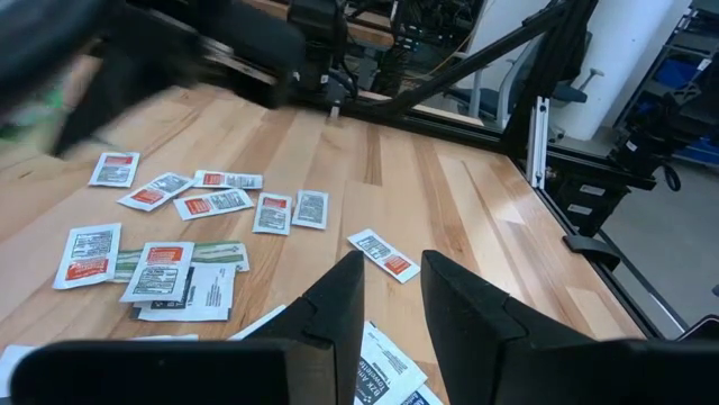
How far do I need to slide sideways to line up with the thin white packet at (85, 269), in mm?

189 millimeters to the left

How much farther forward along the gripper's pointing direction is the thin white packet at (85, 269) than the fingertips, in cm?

11 centimeters

